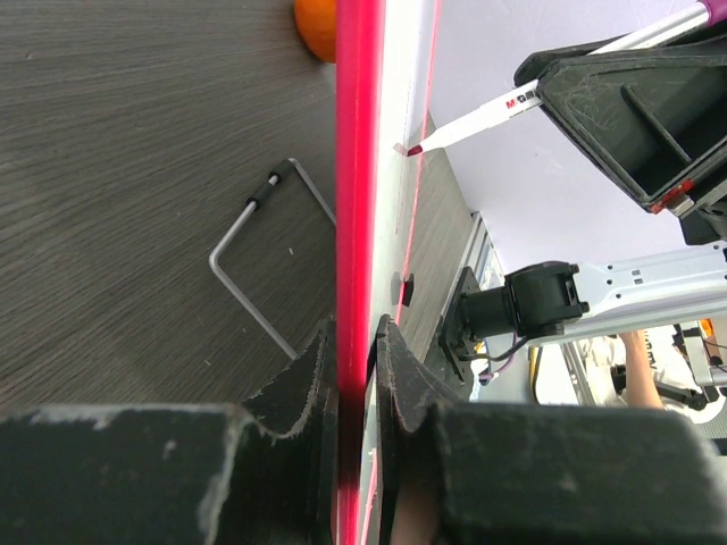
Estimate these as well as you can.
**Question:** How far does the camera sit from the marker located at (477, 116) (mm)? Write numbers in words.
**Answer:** one hundred eighty-four millimetres

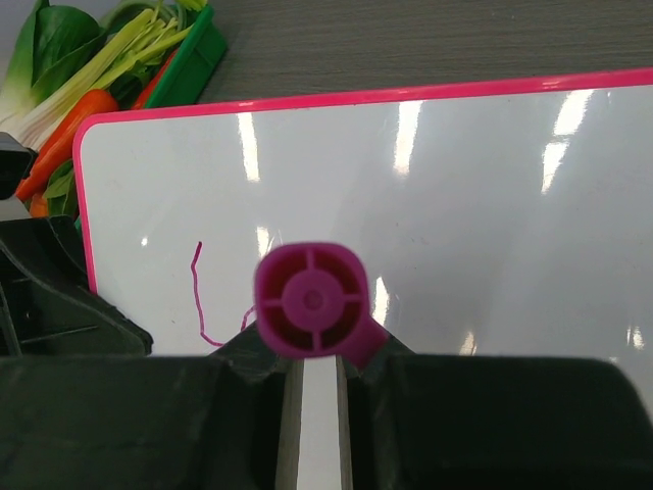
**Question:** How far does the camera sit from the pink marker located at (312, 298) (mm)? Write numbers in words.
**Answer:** sixty-three millimetres

